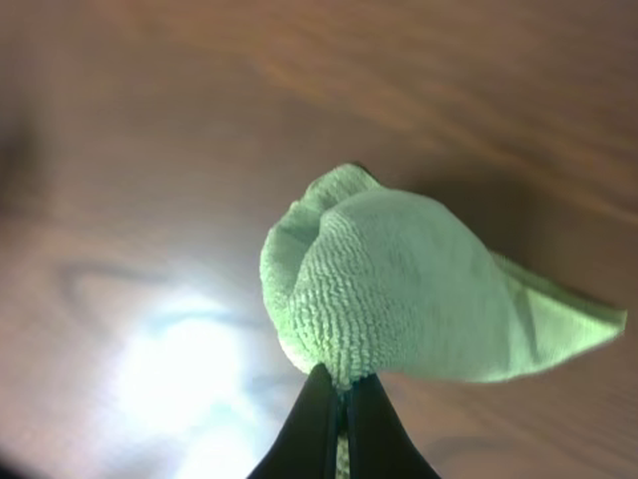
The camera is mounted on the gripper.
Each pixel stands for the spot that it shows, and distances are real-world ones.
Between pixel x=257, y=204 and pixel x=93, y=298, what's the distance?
16.1 cm

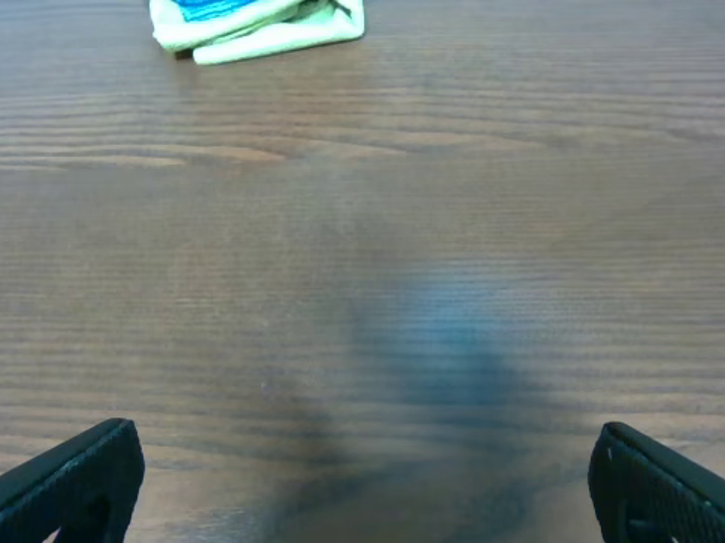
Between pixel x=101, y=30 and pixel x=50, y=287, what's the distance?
26.4 cm

